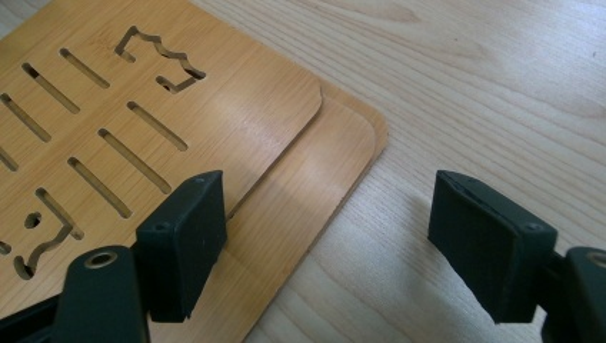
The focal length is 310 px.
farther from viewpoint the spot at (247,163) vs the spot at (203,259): The spot at (247,163).
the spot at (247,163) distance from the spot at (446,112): 8.1 centimeters.
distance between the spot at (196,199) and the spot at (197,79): 8.0 centimeters.
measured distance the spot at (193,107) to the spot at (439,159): 9.7 centimeters.
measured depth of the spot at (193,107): 12.3 centimeters.
